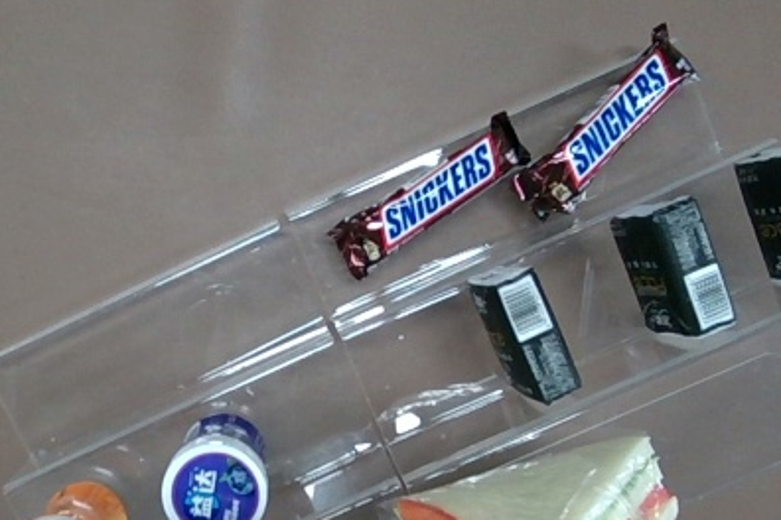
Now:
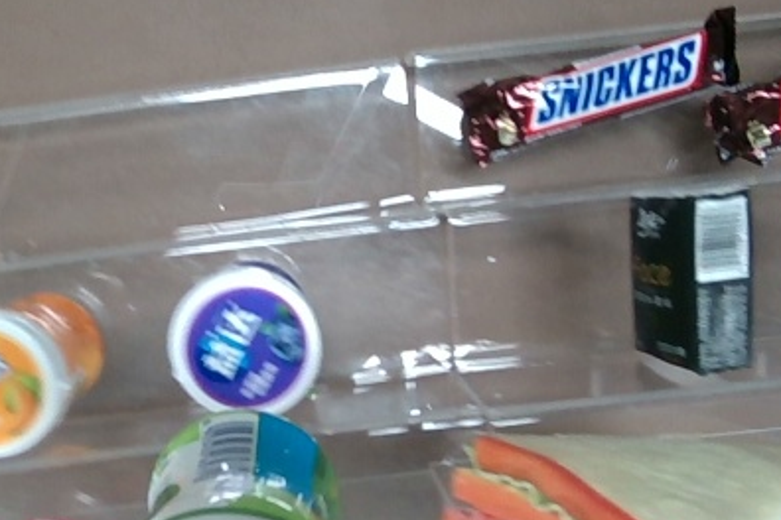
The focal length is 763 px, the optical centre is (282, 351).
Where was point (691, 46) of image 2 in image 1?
[483, 148]
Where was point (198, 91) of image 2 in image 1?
[137, 287]
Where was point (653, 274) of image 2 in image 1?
[495, 338]
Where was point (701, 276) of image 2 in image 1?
[520, 337]
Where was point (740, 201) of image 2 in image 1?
[528, 278]
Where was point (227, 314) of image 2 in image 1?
[196, 476]
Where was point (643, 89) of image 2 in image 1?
[460, 190]
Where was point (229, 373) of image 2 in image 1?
[208, 515]
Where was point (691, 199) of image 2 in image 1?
[494, 287]
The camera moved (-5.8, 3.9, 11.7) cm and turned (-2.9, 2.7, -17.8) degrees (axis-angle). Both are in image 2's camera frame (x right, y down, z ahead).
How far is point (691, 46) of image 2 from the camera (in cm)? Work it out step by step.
Match in image 1: (483, 148)
Lens distortion: small
With the camera's turn undone = (483, 148) rotated by (2.9, -2.7, 17.8) degrees = (506, 176)
Parallax in x = 506 − 691 = -185 px
Pixels from centre = 506 − 282 = 224 px
Depth = (focal length × move right − pixels from centre × move ahead) / parallax = (763 × (-5.8) − 224 × 11.7) / (-185) = (-4425.4 − 2620.8) / (-185) = -7046.2 / (-185) = 38.1 cm
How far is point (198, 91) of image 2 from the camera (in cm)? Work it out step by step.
Match in image 1: (137, 287)
Lens distortion: small
With the camera's turn undone = (137, 287) rotated by (2.9, -2.7, 17.8) degrees = (132, 200)
Parallax in y = 200 − 91 = 109 px
Pixels from centre = 200 − 351 = -151 px
Depth = (focal length × move down − pixels from centre × move ahead) / parallax = (763 × 3.9 − (-151) × 11.7) / 109 = (2975.7 − (-1766.7)) / 109 = 4742.4 / 109 = 43.5 cm
